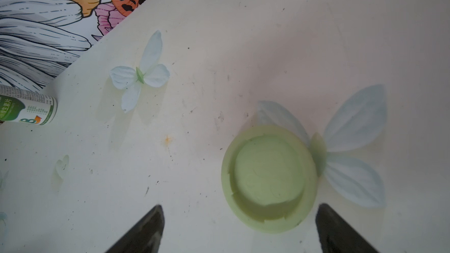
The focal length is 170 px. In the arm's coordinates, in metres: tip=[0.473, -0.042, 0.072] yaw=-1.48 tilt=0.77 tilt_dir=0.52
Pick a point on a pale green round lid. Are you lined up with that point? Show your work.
Pale green round lid: pixel (269, 178)
Where the gripper would land if lowered vertically: (266, 192)
Error right in the picture ≈ 0.002 m
Error up in the picture ≈ 0.011 m
Picture right, in the arm's axes = (cos(yaw), sin(yaw)) = (cos(-1.48), sin(-1.48)) = (0.091, -0.996)
Picture up, in the arm's axes = (-sin(yaw), cos(yaw)) = (0.996, 0.091)
Move = error right × picture right + error up × picture up = 0.002 × (0.091, -0.996) + 0.011 × (0.996, 0.091) = (0.011, -0.001) m
Goal = tip + move = (0.473, -0.042) + (0.011, -0.001) = (0.484, -0.043) m
Distance to move = √(0.011² + (-0.001)²) = 0.011 m
Lined up (within 0.02 m)? 0.011 < 0.02, so yes
